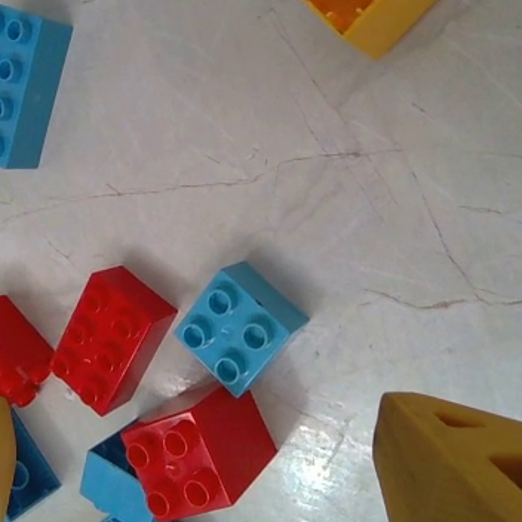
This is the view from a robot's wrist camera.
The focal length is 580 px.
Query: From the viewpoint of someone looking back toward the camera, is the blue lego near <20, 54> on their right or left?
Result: right
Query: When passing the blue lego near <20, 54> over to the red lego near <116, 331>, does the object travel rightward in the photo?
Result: yes
